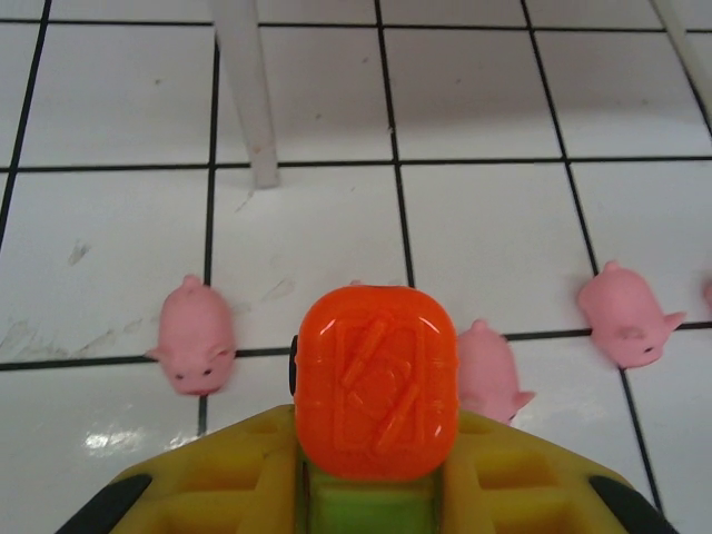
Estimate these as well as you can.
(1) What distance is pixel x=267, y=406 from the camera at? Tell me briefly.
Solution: Around 196 millimetres.
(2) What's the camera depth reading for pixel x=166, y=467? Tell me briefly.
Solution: Depth: 66 millimetres.
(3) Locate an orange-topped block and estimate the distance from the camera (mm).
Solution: x=377, y=379, 69 millimetres
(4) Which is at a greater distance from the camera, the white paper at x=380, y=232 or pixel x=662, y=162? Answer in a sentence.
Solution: I can't see the white paper here.
